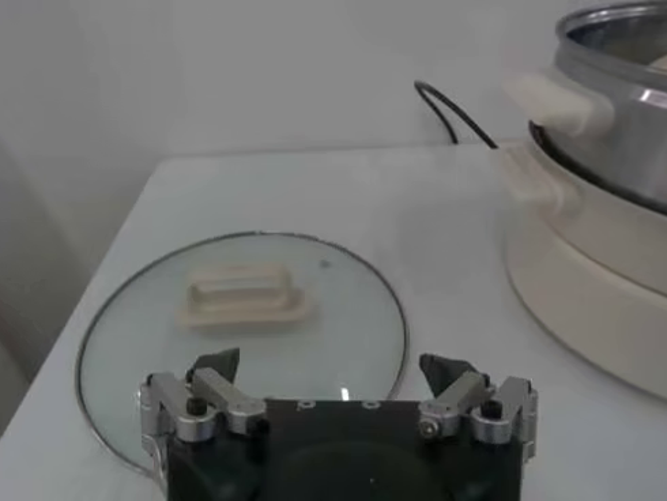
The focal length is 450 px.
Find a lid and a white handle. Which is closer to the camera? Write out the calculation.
Lid: pixel (275, 294), depth: about 37.6 cm
White handle: pixel (564, 106), depth: about 28.2 cm
Comparison: 28.2 < 37.6
Closer to the camera: white handle
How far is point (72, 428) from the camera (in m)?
0.334
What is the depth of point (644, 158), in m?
0.271
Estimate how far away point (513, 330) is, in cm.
39.3
